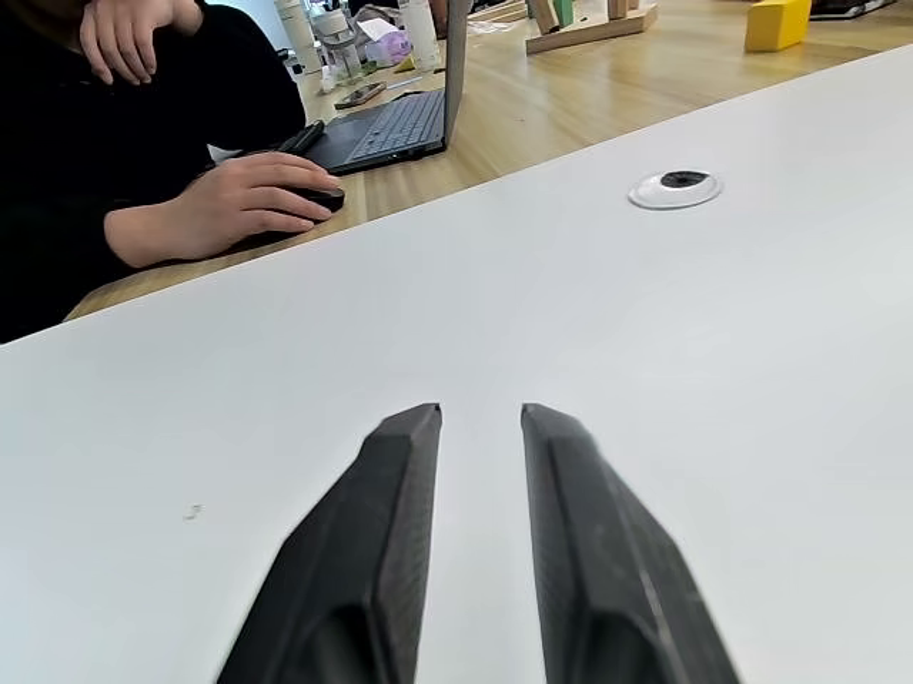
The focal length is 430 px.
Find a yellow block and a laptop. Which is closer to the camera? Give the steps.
Yellow block: at (778, 22), depth ≈ 42.0 cm
Laptop: at (410, 127), depth ≈ 51.5 cm
Comparison: 42.0 < 51.5
Closer to the camera: yellow block
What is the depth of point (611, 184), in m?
0.292
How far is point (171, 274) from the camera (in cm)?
39.0
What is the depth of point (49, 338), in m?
0.328
